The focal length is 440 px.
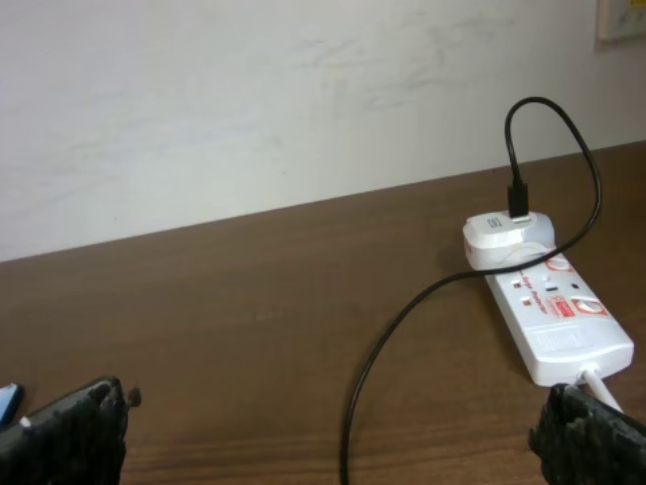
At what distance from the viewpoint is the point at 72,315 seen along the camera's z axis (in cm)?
51.6

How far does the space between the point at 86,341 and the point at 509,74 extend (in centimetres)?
58.2

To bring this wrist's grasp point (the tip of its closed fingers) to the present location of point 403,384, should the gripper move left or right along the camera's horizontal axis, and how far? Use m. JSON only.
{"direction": "right", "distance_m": 0.055}

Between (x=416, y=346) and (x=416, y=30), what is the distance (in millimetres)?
388

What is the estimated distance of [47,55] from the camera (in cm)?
56.0

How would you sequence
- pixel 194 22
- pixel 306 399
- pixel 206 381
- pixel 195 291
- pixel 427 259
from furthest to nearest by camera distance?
pixel 194 22 > pixel 195 291 > pixel 427 259 > pixel 206 381 > pixel 306 399

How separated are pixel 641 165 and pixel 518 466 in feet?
1.478

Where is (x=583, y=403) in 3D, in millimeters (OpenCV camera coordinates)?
(49, 30, 79)

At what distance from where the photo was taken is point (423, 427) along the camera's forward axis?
28.0 centimetres

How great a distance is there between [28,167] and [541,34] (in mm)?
711

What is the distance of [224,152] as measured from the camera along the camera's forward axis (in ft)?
2.001

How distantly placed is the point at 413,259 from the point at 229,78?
0.331m

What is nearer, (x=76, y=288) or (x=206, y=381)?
(x=206, y=381)

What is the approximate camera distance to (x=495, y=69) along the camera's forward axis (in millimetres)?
542

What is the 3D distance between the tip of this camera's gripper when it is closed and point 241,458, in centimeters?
23.3

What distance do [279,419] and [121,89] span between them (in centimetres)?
47.7

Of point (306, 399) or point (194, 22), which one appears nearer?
point (306, 399)

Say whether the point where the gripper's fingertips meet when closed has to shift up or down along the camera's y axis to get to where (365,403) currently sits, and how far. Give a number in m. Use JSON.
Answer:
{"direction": "down", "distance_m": 0.079}

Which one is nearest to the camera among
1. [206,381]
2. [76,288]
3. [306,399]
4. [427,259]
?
[306,399]

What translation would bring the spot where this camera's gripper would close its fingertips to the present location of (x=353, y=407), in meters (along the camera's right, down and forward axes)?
(0.018, 0.080, 0.209)

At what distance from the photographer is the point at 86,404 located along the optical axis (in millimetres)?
82

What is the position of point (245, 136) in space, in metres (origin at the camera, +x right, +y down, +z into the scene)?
(-0.104, -0.143, 0.597)

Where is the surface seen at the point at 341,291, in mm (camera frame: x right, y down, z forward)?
(19, 49, 432)

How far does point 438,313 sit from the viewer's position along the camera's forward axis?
0.371 m

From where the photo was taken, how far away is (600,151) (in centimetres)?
57.7

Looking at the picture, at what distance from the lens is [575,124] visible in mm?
570
